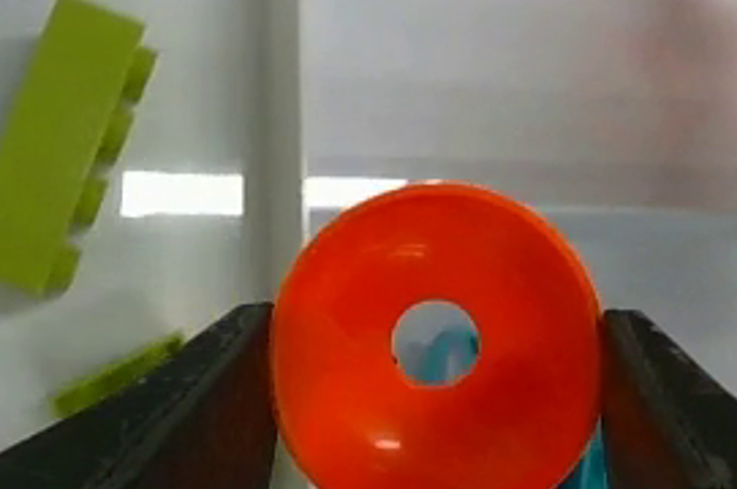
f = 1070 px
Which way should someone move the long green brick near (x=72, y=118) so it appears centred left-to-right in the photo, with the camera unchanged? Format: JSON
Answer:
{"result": "right"}
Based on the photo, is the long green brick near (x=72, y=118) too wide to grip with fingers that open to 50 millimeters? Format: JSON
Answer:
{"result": false}
